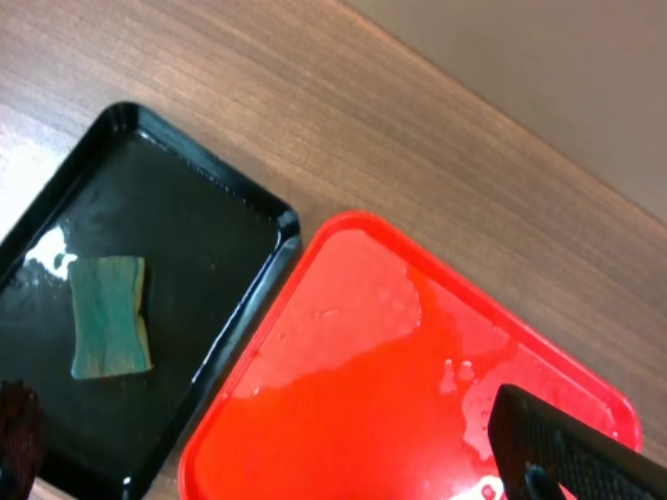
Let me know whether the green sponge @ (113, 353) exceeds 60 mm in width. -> No.
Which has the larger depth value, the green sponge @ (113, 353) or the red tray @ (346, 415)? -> The red tray.
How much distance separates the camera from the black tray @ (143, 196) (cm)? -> Around 38.6 cm.
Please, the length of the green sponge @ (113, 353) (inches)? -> Around 3.5 in.
